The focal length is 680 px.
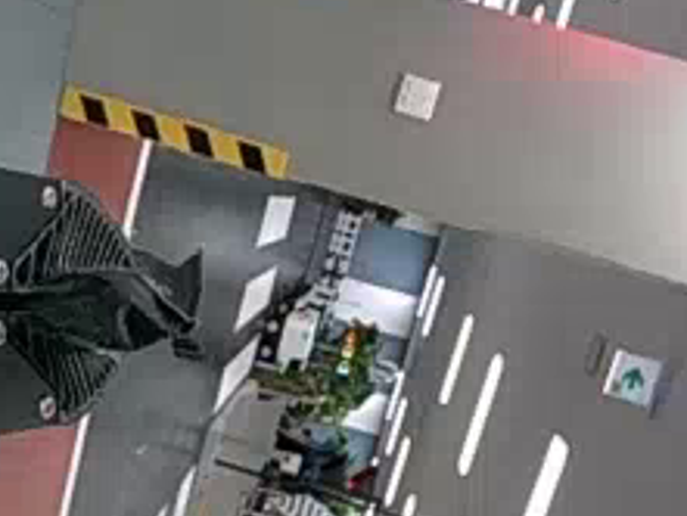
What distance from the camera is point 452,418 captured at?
727.9 cm

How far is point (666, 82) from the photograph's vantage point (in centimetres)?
216.8

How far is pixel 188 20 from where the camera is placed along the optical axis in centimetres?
222.8

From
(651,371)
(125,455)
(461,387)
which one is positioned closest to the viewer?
(651,371)

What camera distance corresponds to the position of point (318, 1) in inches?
87.01

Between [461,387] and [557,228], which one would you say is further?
[461,387]

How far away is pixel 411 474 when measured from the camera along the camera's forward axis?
297.16 inches

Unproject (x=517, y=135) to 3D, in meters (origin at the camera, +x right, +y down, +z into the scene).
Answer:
(0.561, -0.394, 2.200)

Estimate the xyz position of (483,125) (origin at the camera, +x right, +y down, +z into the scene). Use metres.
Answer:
(0.451, -0.424, 2.204)

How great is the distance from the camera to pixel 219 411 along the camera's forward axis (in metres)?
6.420

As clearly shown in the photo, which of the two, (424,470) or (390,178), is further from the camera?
(424,470)

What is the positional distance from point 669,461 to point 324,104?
2.150m

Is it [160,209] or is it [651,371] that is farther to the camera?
[160,209]

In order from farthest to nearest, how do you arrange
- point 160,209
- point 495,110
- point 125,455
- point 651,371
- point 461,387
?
point 461,387
point 125,455
point 160,209
point 651,371
point 495,110

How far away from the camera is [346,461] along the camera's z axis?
786.5 cm

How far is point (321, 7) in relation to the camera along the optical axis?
2.211 metres

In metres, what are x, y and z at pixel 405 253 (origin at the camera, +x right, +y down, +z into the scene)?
(0.706, -0.044, 7.695)

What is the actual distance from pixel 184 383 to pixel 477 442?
2829 millimetres

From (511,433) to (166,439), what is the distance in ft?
8.776

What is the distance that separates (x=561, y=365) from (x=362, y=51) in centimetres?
315.0

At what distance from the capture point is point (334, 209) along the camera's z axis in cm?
768.6

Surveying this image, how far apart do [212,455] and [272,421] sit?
114.1cm

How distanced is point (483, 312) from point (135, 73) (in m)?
5.913
